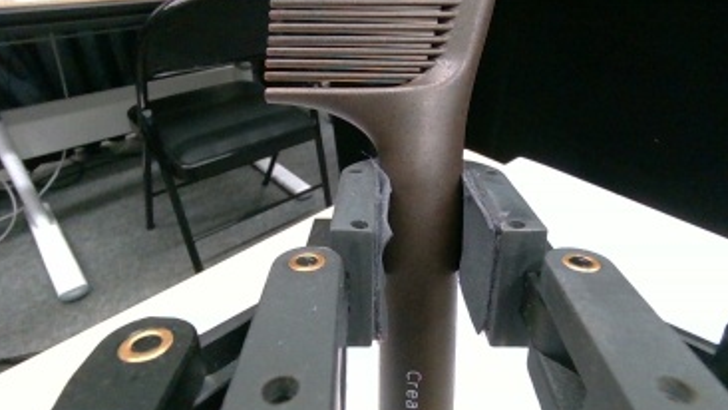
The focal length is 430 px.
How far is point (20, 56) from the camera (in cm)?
140.9
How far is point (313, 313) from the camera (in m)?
0.062
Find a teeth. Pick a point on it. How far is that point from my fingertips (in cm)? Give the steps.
Where the fingertips would meet: at (426, 226), depth ~ 11.4 cm
Teeth: at (364, 10), depth ~ 9.4 cm
Forward = object depth - fingertip depth = 9.4 - 11.4 = -2.0 cm
Right of the fingertips ~ -1.5 cm
Down from the fingertips ~ -4.8 cm
Total distance = sqrt(forward**2 + right**2 + down**2) = sqrt((-2.0)**2 + (-1.5)**2 + (-4.8)**2) = 5.4 cm
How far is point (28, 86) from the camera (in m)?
1.455
